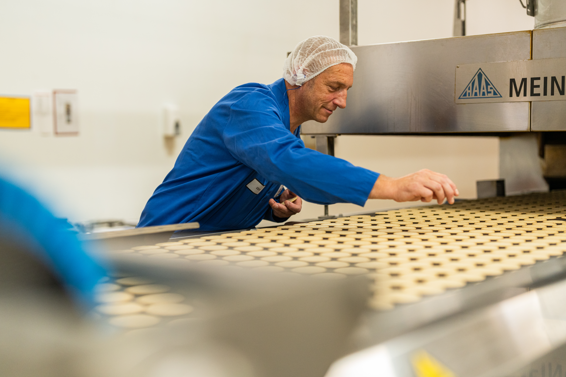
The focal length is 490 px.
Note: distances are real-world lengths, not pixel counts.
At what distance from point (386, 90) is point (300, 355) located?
1.43m

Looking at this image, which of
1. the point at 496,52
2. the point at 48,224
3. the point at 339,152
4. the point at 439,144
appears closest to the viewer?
the point at 48,224

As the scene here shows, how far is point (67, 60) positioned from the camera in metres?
2.62

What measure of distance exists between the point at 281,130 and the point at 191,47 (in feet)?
6.87

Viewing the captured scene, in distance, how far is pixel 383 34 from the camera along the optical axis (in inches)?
173

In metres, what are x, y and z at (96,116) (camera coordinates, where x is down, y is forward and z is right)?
(-0.41, 2.73, -1.05)

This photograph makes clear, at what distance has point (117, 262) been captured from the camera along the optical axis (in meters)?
0.84

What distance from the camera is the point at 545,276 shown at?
790 millimetres

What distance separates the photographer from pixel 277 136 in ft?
4.14

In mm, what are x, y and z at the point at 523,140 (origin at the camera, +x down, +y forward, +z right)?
(-280, 2869, 1417)

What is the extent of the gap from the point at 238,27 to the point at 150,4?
657 millimetres

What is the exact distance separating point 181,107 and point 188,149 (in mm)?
1534

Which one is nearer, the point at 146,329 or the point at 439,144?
the point at 146,329

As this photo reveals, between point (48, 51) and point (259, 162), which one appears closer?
point (259, 162)

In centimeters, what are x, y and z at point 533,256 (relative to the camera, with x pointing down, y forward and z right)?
(12, 89, 46)

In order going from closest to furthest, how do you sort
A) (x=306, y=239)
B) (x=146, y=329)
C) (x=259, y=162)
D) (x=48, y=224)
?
1. (x=146, y=329)
2. (x=48, y=224)
3. (x=306, y=239)
4. (x=259, y=162)

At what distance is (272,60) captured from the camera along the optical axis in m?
3.60

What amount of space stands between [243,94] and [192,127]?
5.93ft

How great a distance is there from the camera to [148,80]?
294 cm

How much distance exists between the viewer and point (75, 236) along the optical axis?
0.76m

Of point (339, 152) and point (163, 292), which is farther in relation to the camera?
point (339, 152)

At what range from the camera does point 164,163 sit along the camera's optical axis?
3.08 metres

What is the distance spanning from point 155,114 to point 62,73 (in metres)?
0.58
